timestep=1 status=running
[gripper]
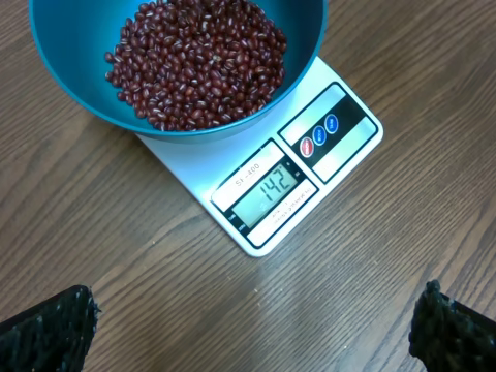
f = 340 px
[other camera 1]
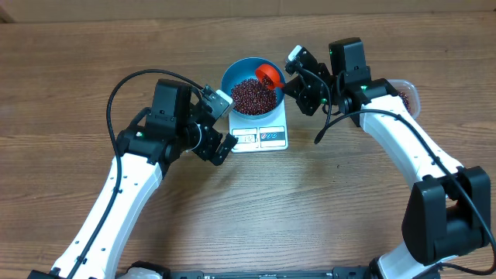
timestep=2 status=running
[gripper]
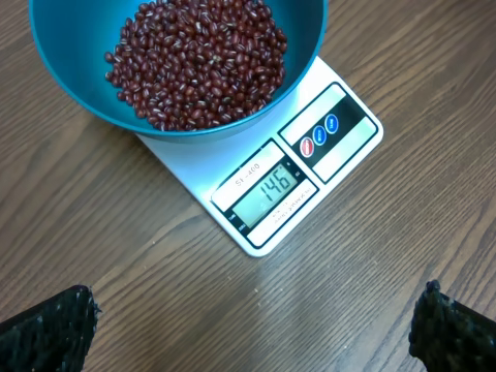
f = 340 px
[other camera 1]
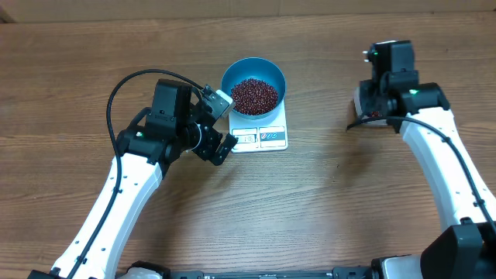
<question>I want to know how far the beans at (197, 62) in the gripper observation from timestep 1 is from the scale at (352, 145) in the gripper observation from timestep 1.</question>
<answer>135 millimeters</answer>
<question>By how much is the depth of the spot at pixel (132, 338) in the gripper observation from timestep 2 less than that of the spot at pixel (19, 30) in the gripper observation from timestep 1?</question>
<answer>49 millimeters</answer>
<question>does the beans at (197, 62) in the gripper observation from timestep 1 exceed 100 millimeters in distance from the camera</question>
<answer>yep</answer>
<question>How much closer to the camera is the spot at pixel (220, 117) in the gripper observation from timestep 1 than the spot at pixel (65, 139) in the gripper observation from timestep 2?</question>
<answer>50 millimeters</answer>
